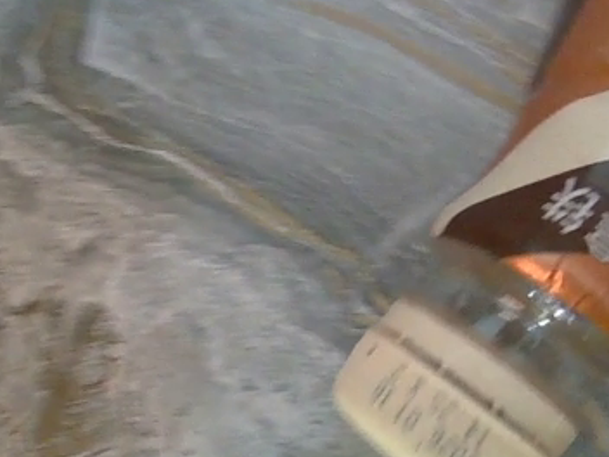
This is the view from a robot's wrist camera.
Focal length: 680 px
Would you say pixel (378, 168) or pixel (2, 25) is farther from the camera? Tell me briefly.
Probably pixel (2, 25).
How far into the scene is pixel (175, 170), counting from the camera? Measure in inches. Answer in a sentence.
Pixel (175, 170) sits about 5 inches away.
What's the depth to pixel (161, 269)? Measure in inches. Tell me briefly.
About 5 inches from the camera.
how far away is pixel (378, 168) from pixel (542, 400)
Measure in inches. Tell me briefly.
2 inches or so.
